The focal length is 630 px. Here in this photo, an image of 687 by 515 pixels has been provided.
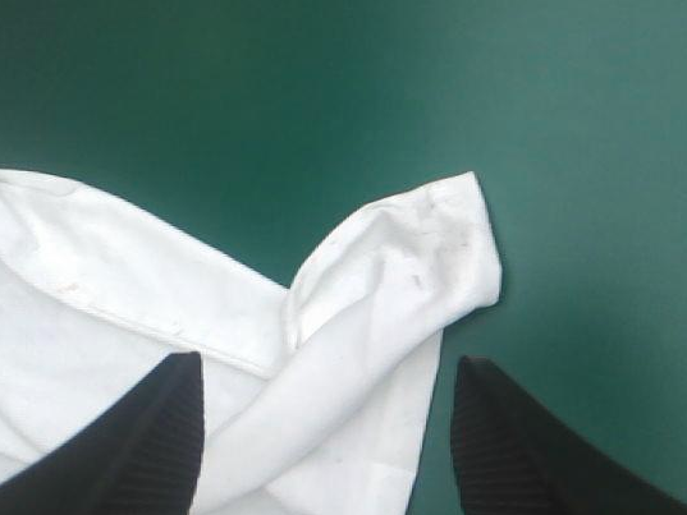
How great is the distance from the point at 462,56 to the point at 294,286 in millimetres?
133

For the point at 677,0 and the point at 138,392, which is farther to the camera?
the point at 677,0

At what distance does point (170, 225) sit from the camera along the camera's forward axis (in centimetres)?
33.6

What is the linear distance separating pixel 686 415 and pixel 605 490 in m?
0.20

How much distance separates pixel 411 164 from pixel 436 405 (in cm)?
10.9

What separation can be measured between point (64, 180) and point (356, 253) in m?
0.19

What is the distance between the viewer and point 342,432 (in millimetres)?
292

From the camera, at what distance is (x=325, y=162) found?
30.8cm

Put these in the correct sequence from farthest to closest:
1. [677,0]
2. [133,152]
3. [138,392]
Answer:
[133,152]
[677,0]
[138,392]

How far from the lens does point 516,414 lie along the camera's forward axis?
96 millimetres

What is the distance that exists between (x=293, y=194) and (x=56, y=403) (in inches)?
7.00

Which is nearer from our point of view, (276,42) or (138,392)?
(138,392)

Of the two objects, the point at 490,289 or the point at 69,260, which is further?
the point at 69,260

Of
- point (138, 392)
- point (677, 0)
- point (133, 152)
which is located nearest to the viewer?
point (138, 392)

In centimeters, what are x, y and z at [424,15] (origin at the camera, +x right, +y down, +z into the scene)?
(3.8, -11.4, 29.6)

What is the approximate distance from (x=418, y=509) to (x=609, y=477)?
21.8cm

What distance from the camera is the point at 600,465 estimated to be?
0.08 m

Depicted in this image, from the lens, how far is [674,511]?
0.07 metres

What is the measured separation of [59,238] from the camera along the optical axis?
0.36 meters

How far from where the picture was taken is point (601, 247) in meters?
0.26

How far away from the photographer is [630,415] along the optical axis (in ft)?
0.84

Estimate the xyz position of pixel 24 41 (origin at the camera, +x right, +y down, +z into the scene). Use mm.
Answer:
(-196, -133, 381)

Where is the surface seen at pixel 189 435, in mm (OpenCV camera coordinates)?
(-26, 31, 110)
